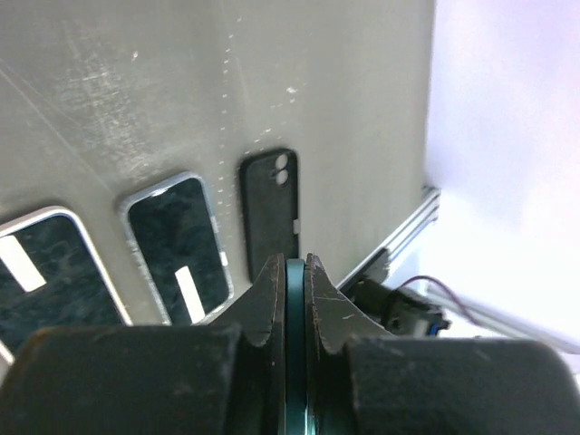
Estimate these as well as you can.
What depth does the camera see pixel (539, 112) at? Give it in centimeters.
Approx. 55.5 centimeters
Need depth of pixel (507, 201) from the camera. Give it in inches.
Approx. 26.2 inches
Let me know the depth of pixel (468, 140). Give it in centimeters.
Approx. 65.2 centimeters
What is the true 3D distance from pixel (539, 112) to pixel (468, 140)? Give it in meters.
Approx. 0.120 meters
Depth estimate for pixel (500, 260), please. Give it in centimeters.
Approx. 73.8 centimeters
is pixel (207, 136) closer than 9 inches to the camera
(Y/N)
N
